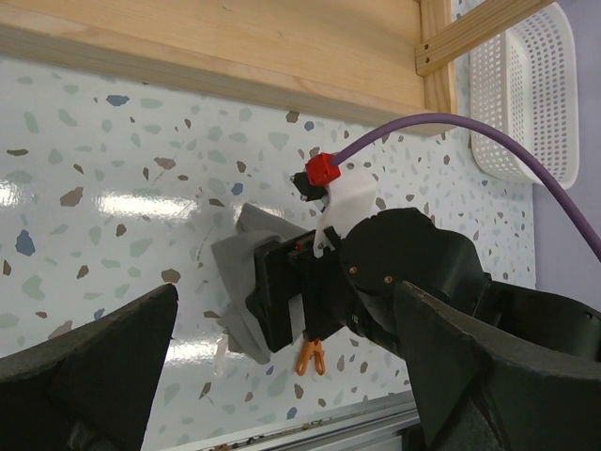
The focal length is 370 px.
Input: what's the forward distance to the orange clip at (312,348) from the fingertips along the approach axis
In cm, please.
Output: 10
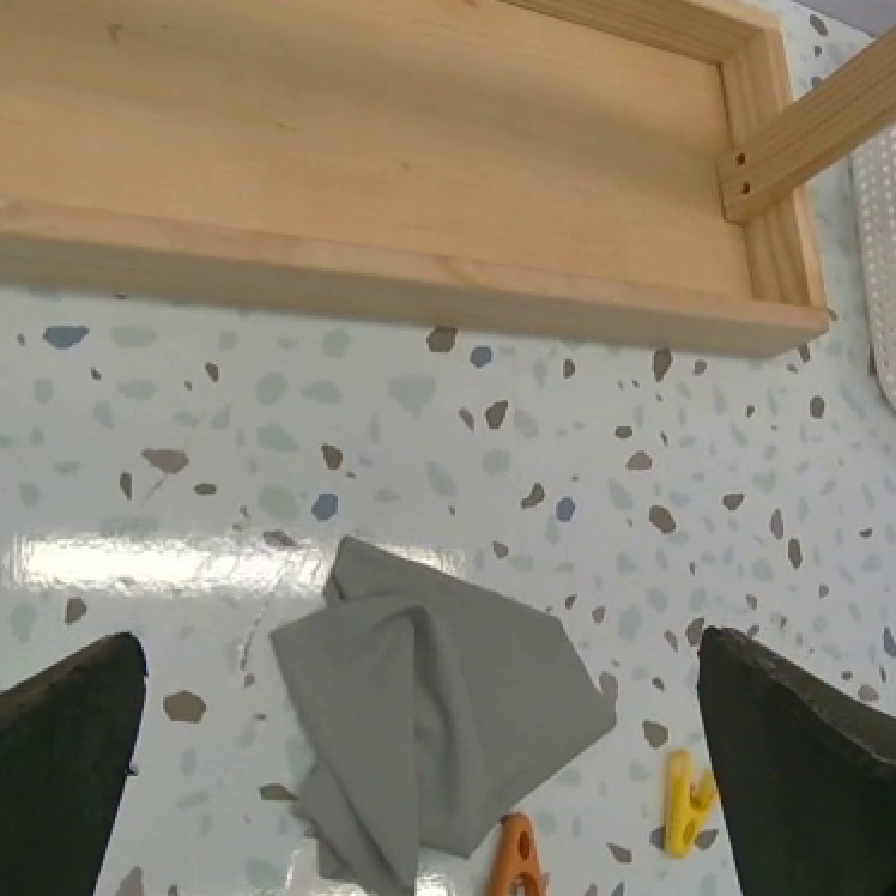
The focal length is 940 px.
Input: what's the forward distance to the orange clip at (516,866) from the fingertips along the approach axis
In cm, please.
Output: 9
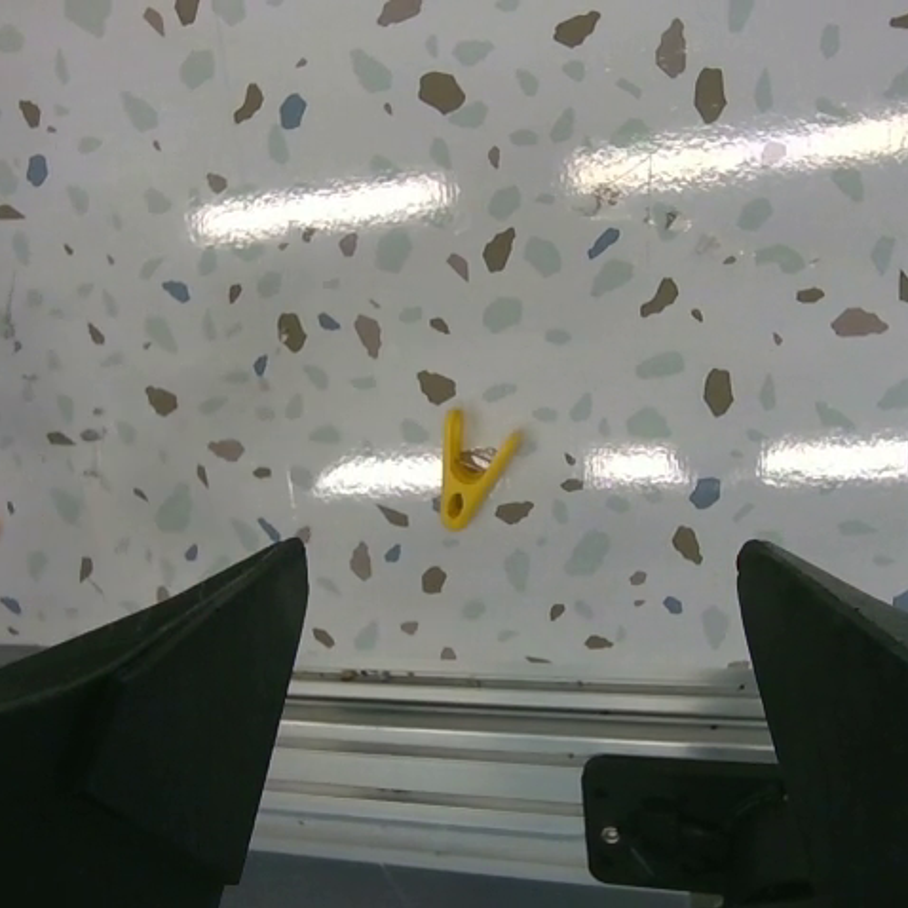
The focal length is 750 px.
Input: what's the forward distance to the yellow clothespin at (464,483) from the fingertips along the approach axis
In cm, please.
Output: 13
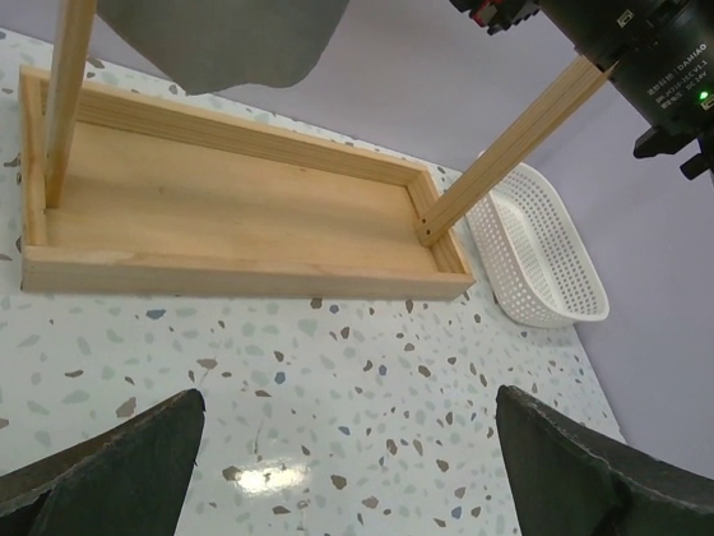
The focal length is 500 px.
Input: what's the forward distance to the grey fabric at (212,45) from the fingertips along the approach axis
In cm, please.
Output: 31
